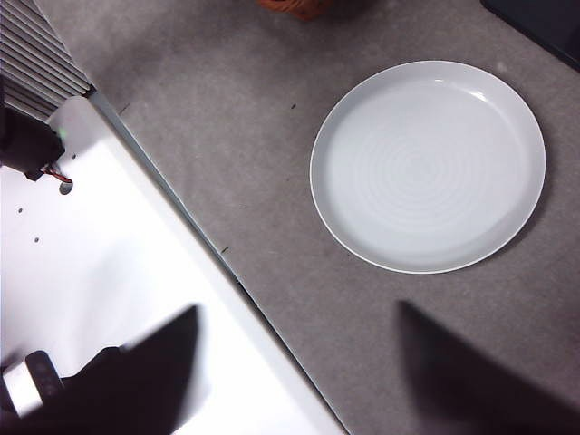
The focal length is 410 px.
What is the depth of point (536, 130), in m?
0.32
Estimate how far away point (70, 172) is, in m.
0.48
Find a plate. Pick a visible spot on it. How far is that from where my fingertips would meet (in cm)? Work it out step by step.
Where the fingertips would meet: pixel (300, 314), depth: about 12.3 cm
Plate: pixel (428, 162), depth: about 35.0 cm
Ahead = object depth - fingertip depth = 35.0 - 12.3 = 22.7 cm
Right of the fingertips: about 11.1 cm
Down from the fingertips: about -7.6 cm
Total distance = sqrt(ahead^2 + right^2 + down^2) = sqrt(22.7^2 + 11.1^2 + (-7.6)^2) = 26.4 cm
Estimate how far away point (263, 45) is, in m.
0.44
